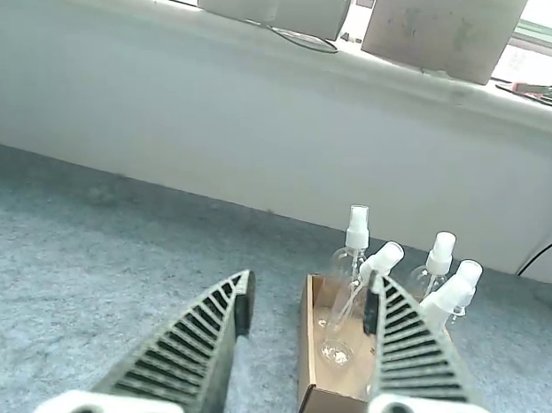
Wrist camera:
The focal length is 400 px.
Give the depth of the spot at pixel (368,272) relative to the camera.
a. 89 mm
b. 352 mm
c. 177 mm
b. 352 mm
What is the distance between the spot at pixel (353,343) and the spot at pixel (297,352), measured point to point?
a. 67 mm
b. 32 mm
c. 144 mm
a. 67 mm
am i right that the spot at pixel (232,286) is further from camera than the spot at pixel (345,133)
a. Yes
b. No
b. No
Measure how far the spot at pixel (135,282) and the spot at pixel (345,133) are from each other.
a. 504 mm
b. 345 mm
b. 345 mm
